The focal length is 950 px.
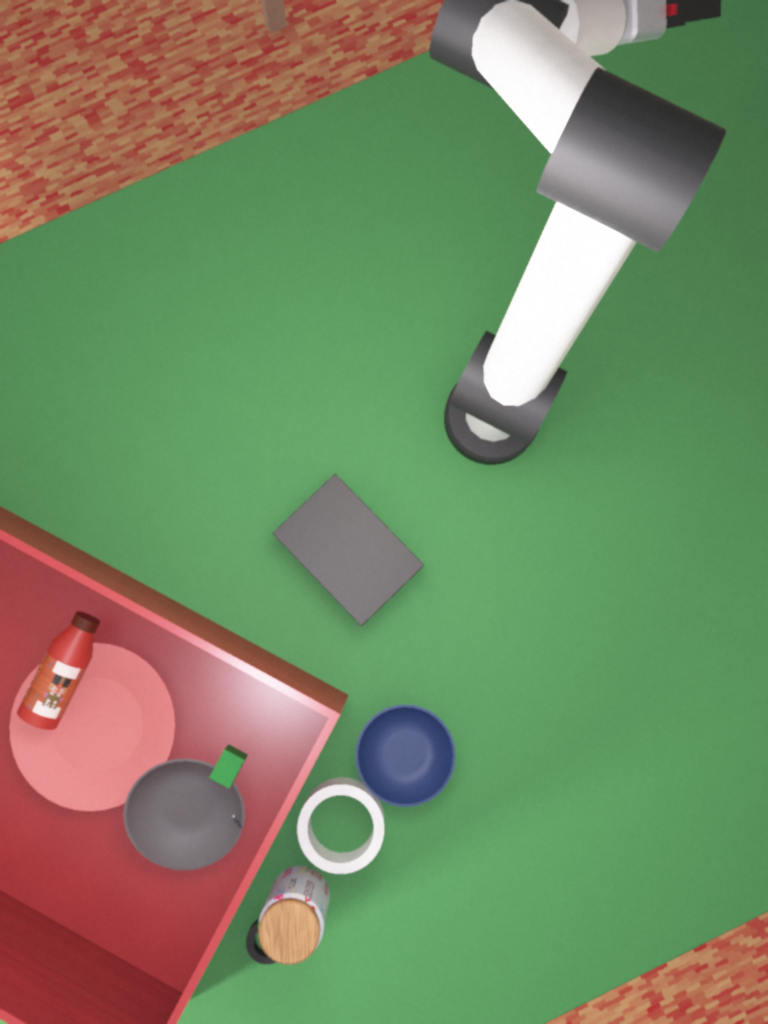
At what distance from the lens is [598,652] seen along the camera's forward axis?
1.151 m

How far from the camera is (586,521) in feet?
3.830

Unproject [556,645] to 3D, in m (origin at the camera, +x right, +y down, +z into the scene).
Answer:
(0.209, 0.162, 1.152)

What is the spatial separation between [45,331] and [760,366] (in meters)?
0.895

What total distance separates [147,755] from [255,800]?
0.454ft

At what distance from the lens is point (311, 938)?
987 mm

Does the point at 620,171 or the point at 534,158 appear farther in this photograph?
the point at 534,158

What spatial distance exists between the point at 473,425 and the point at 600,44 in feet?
1.358

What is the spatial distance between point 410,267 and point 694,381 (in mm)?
383

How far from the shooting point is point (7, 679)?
3.758ft

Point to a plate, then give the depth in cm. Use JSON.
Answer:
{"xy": [98, 733], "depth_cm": 113.5}

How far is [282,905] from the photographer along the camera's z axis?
0.990 meters

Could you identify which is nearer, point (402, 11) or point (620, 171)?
point (620, 171)

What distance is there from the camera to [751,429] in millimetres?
1179

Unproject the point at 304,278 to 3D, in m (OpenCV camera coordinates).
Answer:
(-0.100, -0.294, 1.200)

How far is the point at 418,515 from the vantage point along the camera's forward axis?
1.168 m

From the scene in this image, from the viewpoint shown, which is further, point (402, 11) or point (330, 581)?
point (402, 11)

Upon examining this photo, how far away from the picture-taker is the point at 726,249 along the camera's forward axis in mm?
1203
